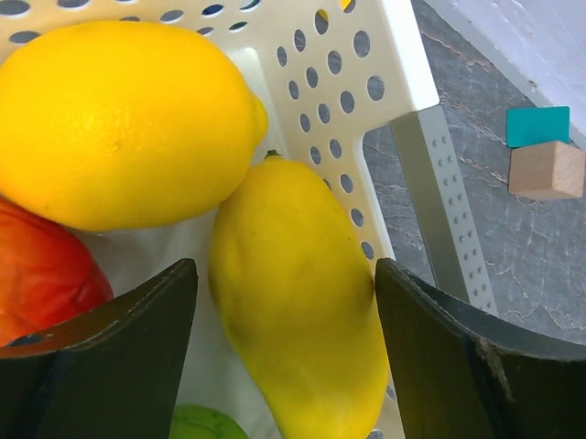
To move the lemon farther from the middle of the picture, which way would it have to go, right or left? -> left
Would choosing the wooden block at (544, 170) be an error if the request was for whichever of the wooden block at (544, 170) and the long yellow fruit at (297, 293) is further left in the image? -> yes
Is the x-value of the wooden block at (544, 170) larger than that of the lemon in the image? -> yes
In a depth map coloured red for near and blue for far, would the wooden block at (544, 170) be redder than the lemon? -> no
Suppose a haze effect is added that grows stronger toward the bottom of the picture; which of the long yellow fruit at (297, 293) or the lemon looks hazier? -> the long yellow fruit
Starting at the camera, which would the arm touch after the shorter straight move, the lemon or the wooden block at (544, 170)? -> the lemon
